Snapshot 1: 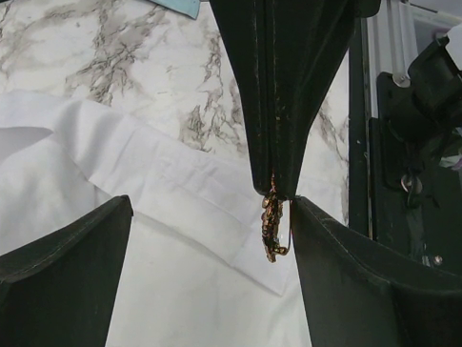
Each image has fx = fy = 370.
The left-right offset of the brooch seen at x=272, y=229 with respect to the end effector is 1.0 inches to the right.
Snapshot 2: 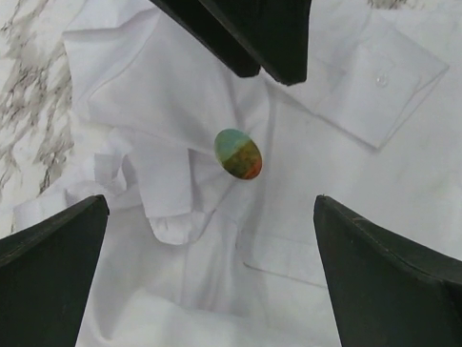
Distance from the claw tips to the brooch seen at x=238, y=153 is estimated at 5.3 inches.
